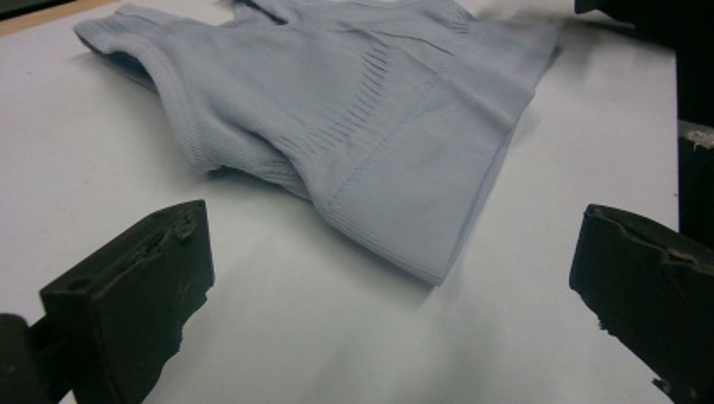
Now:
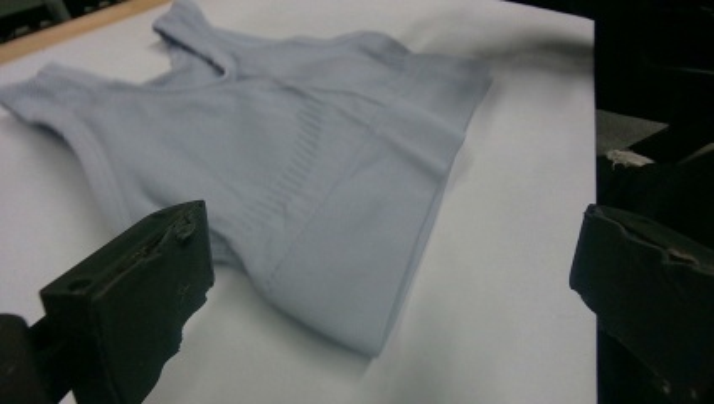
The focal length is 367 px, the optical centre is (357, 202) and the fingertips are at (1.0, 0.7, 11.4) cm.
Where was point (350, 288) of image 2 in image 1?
[412, 219]
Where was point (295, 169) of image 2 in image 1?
[359, 104]
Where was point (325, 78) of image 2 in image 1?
[392, 25]
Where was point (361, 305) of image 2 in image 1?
[423, 236]
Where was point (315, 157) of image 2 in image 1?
[380, 96]
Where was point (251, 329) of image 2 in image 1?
[308, 247]
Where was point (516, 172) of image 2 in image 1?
[587, 134]
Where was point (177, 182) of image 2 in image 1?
[244, 104]
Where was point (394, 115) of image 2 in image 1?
[462, 64]
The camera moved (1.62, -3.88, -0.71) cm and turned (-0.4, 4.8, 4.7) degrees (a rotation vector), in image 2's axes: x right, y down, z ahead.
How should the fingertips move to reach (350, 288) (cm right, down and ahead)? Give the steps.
Same point in image 1: (412, 219)
Lens distortion: small
With the camera's turn undone = (412, 219) rotated by (0.4, -4.8, -4.7) degrees = (382, 213)
Disparity in y = 213 - 288 = -75 px
Pixels from centre = 213 - 202 = 11 px
Depth = (focal length * move down - pixels from centre * move ahead) / disparity = (367 * (-3.88) - 11 * (-0.71)) / (-75) = (-1423.96 - (-7.81)) / (-75) = -1416.15 / (-75) = 18.9 cm
Right of the camera = (x - centre x) * depth / focal length = (350 - 357) * 18.9 / 367 = -0.4 cm
Down from the camera = (y - centre y) * depth / focal length = (288 - 202) * 18.9 / 367 = 4.4 cm
From the fingertips = (right, down, depth) - fingertips = (-0.4, 4.4, 18.9) - (1.0, 0.7, 11.4) = (-1.4, 3.7, 7.5) cm
Between the fingers? no
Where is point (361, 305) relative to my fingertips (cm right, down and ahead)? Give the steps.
Same point in image 1: (423, 236)
Lens distortion: small
With the camera's turn undone = (423, 236) rotated by (0.4, -4.8, -4.7) degrees = (394, 229)
Disparity in y = 229 - 305 = -76 px
Pixels from centre = 229 - 202 = 27 px
Depth = (focal length * move down - pixels from centre * move ahead) / disparity = (367 * (-3.88) - 27 * (-0.71)) / (-76) = (-1423.96 - (-19.17)) / (-76) = -1404.79 / (-76) = 18.5 cm
Right of the camera = (x - centre x) * depth / focal length = (361 - 357) * 18.5 / 367 = 0.2 cm
Down from the camera = (y - centre y) * depth / focal length = (305 - 202) * 18.5 / 367 = 5.2 cm
From the fingertips = (right, down, depth) - fingertips = (0.2, 5.2, 18.5) - (1.0, 0.7, 11.4) = (-0.8, 4.5, 7.1) cm
Between the fingers? no
